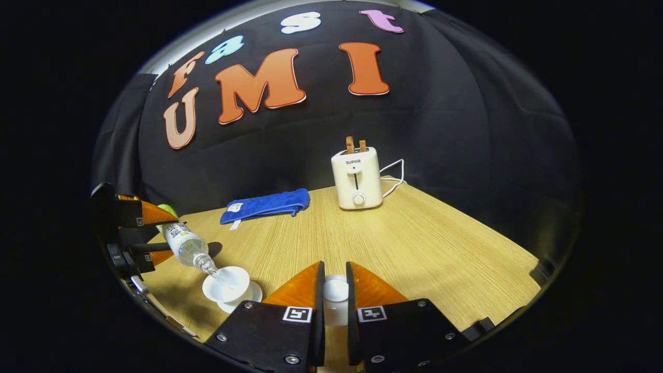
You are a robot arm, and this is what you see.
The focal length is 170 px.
the depth at the spot at pixel 451,148 in cm? -> Roughly 50.2 centimetres.
Depth of the spot at pixel 349,142 from the viewer in cm? -> It's about 47.9 centimetres away.
how far between the spot at pixel 412,304 and the spot at pixel 292,130
Report lengths in cm. -> I'd say 64.0 centimetres.
Need depth of the spot at pixel 292,130 from the camera. Report lengths in cm. -> Its depth is about 57.6 centimetres.
What distance separates the spot at pixel 296,315 from the camera in cm? -> Looks like 6.1 centimetres.
When you look at this photo, can you tell me which of the two, the spot at pixel 265,259 or the spot at pixel 412,304, is positioned farther away from the camera that took it? -> The spot at pixel 265,259, by depth.
How much is the distance from the spot at pixel 265,259 to the spot at pixel 296,315 in cm? -> The distance is about 27.2 centimetres.
distance camera the spot at pixel 227,255
Report lengths in cm. -> Estimated at 31.3 centimetres.
